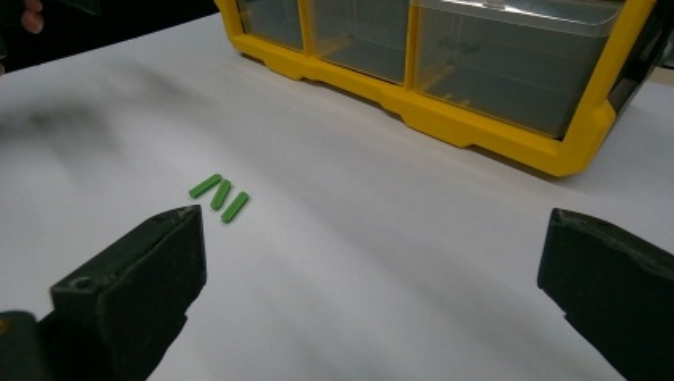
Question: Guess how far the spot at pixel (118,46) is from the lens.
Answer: ~50.3 centimetres.

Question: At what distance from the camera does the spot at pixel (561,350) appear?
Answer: ~14.9 centimetres.

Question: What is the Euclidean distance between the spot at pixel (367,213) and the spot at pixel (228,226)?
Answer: ~9.0 centimetres.

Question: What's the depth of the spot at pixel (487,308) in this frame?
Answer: ~16.6 centimetres.

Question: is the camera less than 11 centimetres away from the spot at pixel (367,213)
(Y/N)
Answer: N.

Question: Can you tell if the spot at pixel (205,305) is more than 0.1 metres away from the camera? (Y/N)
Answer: Y.

